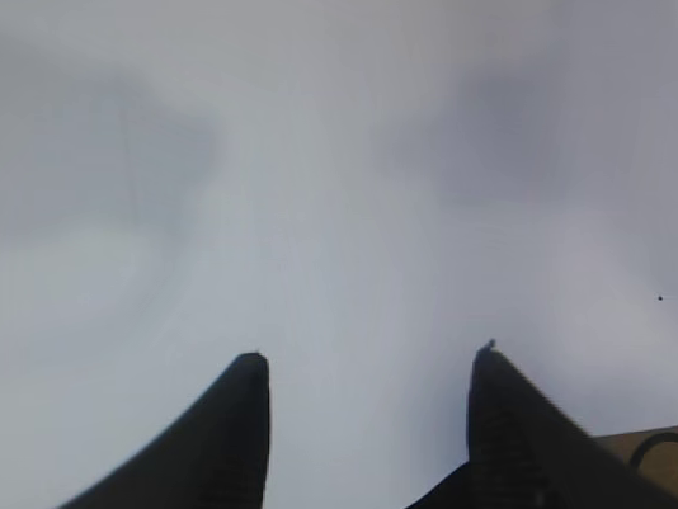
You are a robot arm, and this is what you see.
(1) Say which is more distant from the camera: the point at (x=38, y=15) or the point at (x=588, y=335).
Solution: The point at (x=588, y=335)
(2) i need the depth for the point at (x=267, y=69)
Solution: 0.26 m
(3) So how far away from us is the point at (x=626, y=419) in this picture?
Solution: 0.32 m
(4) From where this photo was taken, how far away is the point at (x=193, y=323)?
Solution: 0.27 m
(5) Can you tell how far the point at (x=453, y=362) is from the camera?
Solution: 0.30 m
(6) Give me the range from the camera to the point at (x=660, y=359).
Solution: 0.32 m
